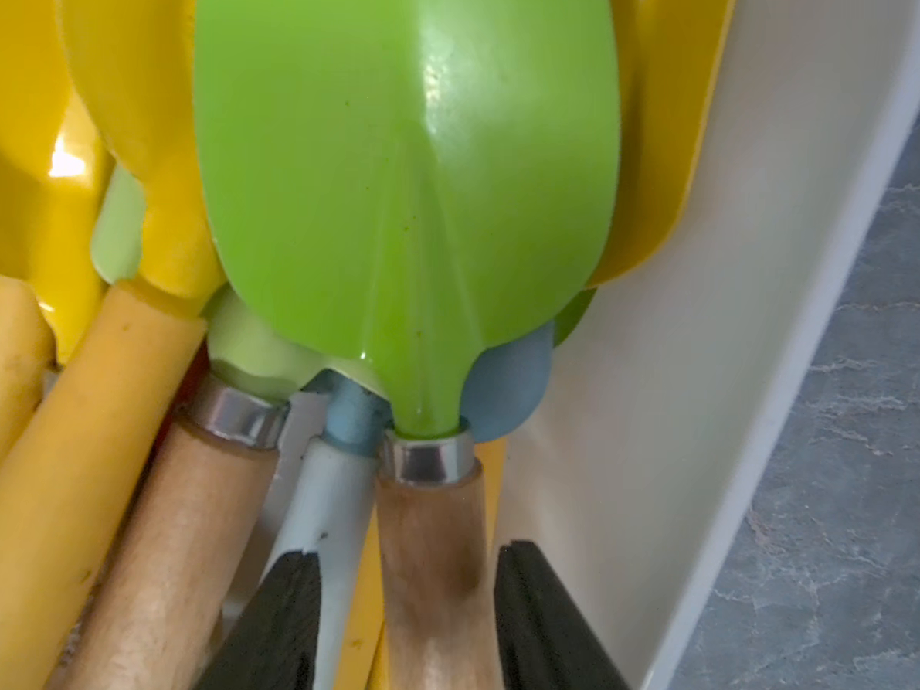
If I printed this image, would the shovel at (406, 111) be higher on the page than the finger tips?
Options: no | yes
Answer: yes
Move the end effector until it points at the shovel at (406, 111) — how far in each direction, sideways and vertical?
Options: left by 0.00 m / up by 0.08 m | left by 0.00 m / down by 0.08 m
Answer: left by 0.00 m / up by 0.08 m
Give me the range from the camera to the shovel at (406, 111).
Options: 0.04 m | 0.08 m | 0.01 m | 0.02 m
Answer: 0.08 m
